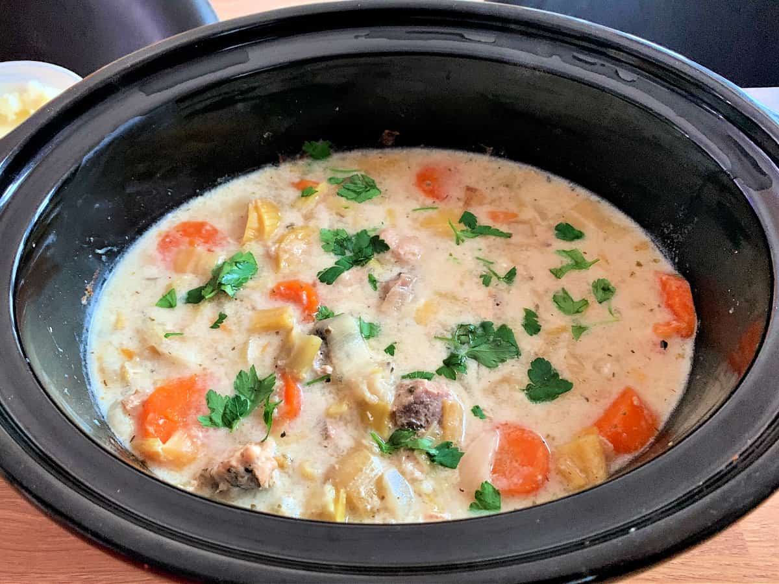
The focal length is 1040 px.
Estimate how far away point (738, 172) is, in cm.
42.5
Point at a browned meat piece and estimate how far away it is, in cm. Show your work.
Pixel: (244, 468)
Edge pixels: (201, 483), (275, 459)
Size in the image = √((275 - 201)² + (483 - 459)²) = 78 px
Actual size ≈ 2.9 cm
Distance from the camera = focal length × actual size / size in the image = 1040 × 2.9 / 78 = 38.7 cm
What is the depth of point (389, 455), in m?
0.414
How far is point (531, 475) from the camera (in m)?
0.408
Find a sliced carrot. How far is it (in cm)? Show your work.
Pixel: (519, 460)
Edge pixels: (517, 425), (521, 494)
Size in the image = √((521 - 517)² + (494 - 425)²) = 69 px
Actual size ≈ 2.7 cm
Distance from the camera = focal length × actual size / size in the image = 1040 × 2.7 / 69 = 40.7 cm
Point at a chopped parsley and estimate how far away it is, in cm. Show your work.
Pixel: (420, 444)
Edge pixels: (370, 435), (461, 457)
Size in the image = √((461 - 370)² + (457 - 435)²) = 94 px
Actual size ≈ 3.7 cm
Distance from the camera = focal length × actual size / size in the image = 1040 × 3.7 / 94 = 40.9 cm
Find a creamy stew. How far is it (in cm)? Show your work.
Pixel: (393, 337)
Edge pixels: (89, 346), (692, 328)
Size in the image = √((692 - 89)² + (346 - 328)²) = 603 px
Actual size ≈ 26.6 cm
Distance from the camera = focal length × actual size / size in the image = 1040 × 26.6 / 603 = 45.9 cm
